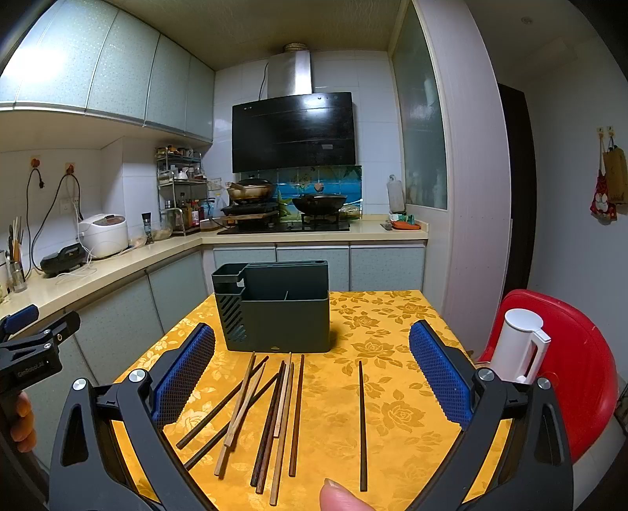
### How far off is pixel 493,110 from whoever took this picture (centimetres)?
About 63.8cm.

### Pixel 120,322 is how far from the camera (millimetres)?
Maybe 660mm.

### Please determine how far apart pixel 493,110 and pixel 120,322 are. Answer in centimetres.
It's about 168.0cm.

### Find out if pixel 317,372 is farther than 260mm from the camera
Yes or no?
Yes

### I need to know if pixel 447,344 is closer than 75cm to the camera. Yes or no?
Yes

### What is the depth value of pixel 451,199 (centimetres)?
Depth: 78.0cm.

